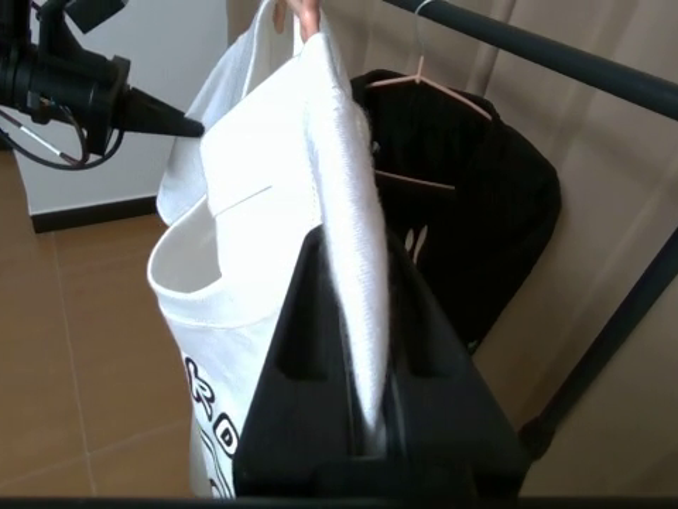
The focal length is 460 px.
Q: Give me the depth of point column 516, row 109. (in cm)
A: Point column 516, row 109 sits about 68.7 cm away.
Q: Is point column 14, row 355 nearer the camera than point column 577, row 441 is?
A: No
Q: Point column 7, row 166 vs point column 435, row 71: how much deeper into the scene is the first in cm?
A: My estimate is 120.6 cm.
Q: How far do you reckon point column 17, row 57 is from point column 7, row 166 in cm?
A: Looks like 210.3 cm.
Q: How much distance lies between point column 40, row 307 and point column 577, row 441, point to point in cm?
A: Roughly 156.8 cm in a straight line.
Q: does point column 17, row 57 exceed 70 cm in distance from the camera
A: No
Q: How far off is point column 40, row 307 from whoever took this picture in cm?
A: The camera is 145.6 cm from point column 40, row 307.
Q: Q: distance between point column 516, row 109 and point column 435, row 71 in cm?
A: Best guess: 16.6 cm.
